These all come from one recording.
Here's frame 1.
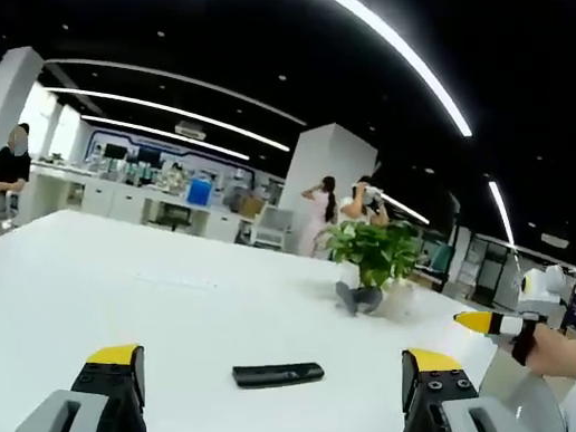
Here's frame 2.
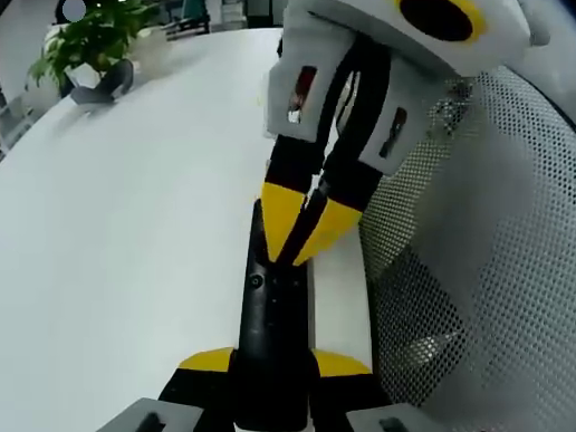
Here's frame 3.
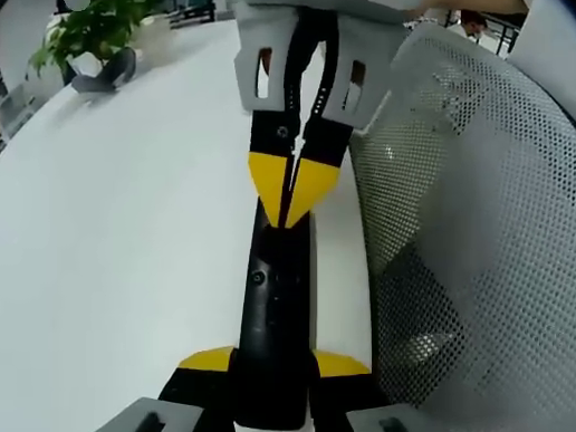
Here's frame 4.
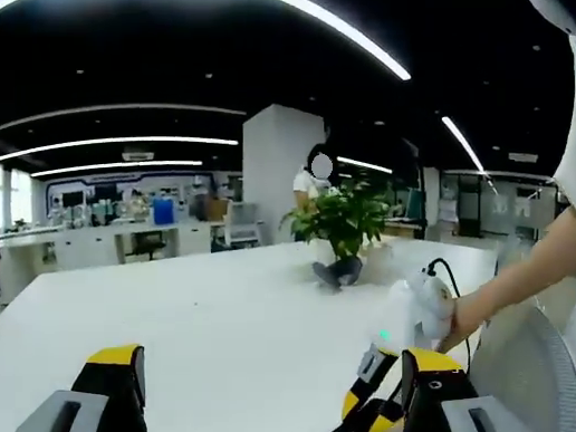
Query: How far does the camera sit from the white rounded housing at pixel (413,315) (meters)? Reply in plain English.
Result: It's about 0.15m away.
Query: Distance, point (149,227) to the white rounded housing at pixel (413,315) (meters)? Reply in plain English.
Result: Best guess: 2.91m.
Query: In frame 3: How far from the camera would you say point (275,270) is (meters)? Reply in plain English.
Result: Somewhere near 0.15m.
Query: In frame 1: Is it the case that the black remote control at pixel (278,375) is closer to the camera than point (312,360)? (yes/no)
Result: yes
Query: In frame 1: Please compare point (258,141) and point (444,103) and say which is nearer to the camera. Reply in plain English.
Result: It looks like point (444,103) is nearer.
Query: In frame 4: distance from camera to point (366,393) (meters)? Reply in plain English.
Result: Roughly 0.21m.
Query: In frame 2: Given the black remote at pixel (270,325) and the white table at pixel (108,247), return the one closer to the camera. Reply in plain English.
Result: The black remote sits closer.
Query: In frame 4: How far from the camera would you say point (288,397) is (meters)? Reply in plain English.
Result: Close to 0.27m.
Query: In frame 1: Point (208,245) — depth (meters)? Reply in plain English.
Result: Looks like 1.01m.
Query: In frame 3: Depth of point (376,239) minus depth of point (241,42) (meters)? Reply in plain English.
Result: Something like 0.09m.
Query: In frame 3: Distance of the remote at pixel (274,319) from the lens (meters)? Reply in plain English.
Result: About 0.13m from the camera.
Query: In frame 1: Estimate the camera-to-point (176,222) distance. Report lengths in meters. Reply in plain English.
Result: I'd say 3.50m.
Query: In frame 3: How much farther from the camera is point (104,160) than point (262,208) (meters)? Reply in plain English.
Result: Depth difference is 0.05m.
